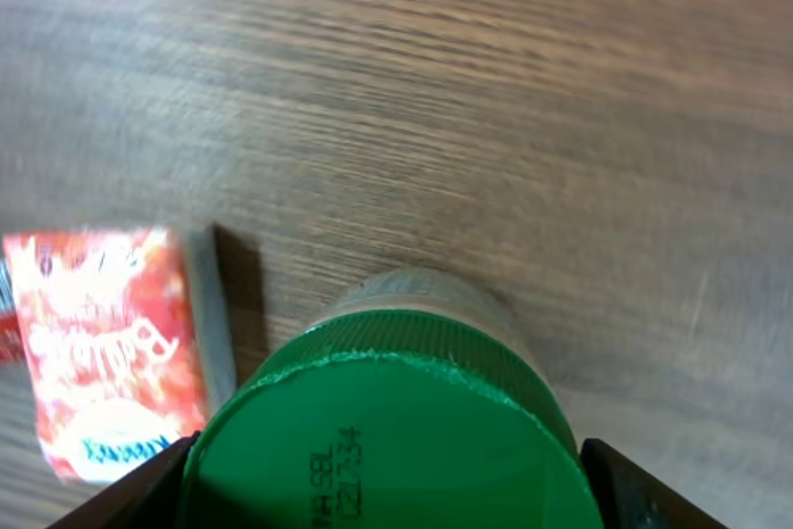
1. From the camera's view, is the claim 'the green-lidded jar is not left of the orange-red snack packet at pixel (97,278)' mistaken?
no
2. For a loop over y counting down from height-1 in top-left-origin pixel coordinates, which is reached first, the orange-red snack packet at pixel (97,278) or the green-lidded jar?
the green-lidded jar
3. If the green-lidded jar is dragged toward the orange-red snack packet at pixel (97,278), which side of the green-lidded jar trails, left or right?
right
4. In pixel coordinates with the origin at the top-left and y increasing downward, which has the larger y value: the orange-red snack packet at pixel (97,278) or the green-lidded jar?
the green-lidded jar
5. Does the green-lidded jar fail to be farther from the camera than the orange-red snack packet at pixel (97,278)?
yes
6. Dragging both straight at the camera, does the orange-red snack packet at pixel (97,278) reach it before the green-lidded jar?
no
